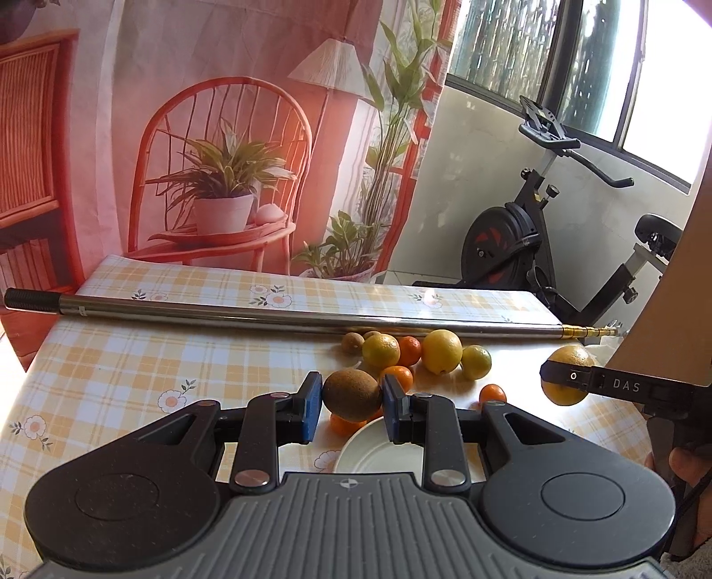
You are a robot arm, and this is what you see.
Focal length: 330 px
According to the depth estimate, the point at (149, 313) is thirty-seven centimetres from the camera.
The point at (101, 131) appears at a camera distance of thirty-seven centimetres.
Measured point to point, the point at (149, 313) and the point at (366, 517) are forty-one centimetres apart.
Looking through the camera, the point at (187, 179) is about fifty-five centimetres away.
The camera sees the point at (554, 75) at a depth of one hundred twenty-five centimetres.
